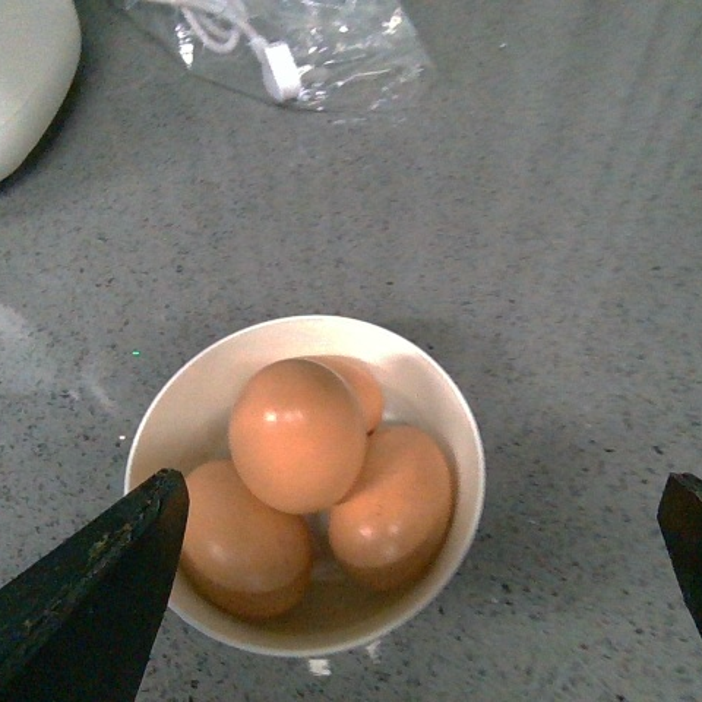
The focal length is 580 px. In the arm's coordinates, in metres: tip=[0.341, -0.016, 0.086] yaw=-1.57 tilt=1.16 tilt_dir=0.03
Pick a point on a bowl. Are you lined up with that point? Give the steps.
Bowl: at (340, 617)
Where the gripper would land, going straight down: (407, 611)
Error right in the image: about -0.021 m
Error up in the image: about 0.001 m
Image right, in the arm's axes = (cos(yaw), sin(yaw)) = (cos(-1.57), sin(-1.57)) = (0.001, -1.000)
Image up, in the arm's axes = (-sin(yaw), cos(yaw)) = (1.000, 0.001)
Move = error right * image right + error up * image up = -0.021 * (0.001, -1.000) + 0.001 * (1.000, 0.001) = (0.001, 0.021) m
Goal = tip + move = (0.341, -0.016) + (0.001, 0.021) = (0.342, 0.005) m
Length of the move = sqrt(0.001^2 + 0.021^2) = 0.021 m
Lined up (within 0.02 m)? 0.021 >= 0.02, so no
